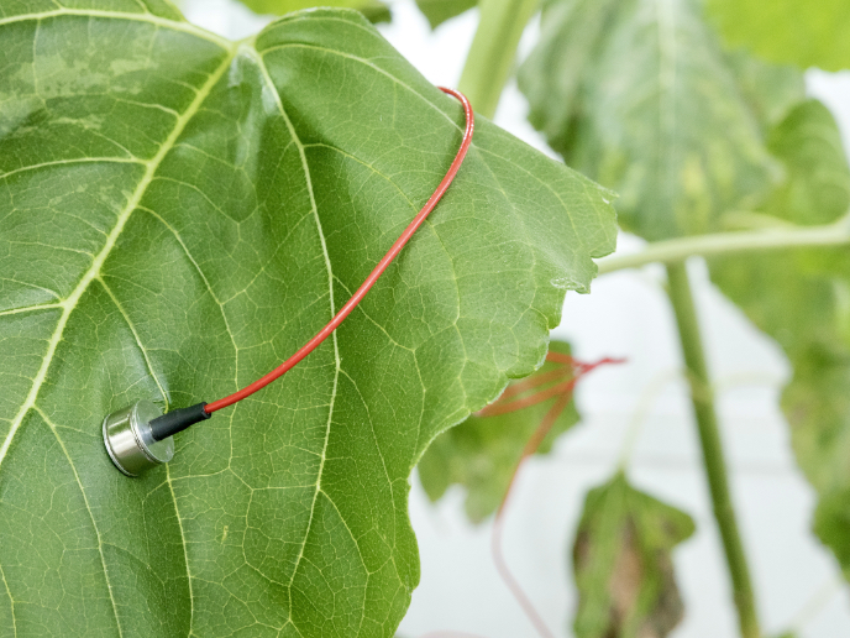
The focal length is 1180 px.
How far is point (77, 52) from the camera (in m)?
0.221
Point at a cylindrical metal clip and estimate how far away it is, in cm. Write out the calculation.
Position in the image: (135, 439)
Endpoints: (122, 408), (148, 469)
Span in pixels = √((148 − 122)² + (469 − 408)²) = 66 px
Actual span ≈ 1.1 cm
Distance from the camera = focal length × actual span / span in pixels = 1180 × 1.1 / 66 = 19.7 cm
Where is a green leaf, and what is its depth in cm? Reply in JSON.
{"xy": [623, 581], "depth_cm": 44.1}
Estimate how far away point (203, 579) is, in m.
0.209
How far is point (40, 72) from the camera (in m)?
0.218
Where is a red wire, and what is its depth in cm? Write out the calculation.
Position in the image: (374, 271)
Endpoints: (211, 412), (471, 105)
Span in pixels = √((471 − 211)² + (412 − 105)²) = 402 px
Actual span ≈ 7.2 cm
Distance from the camera = focal length × actual span / span in pixels = 1180 × 7.2 / 402 = 21.1 cm
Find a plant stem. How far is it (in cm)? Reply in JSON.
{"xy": [714, 448], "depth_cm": 46.2}
